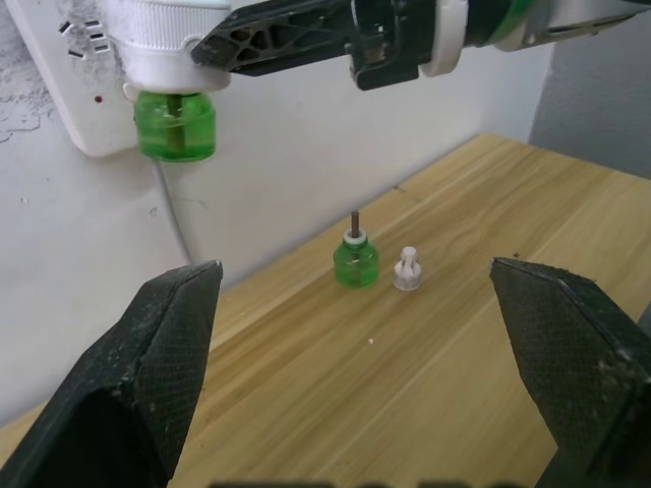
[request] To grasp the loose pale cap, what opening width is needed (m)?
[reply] 0.025m
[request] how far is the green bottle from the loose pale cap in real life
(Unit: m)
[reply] 0.242m
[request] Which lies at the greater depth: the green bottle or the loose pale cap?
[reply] The loose pale cap
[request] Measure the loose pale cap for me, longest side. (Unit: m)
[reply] 0.042m
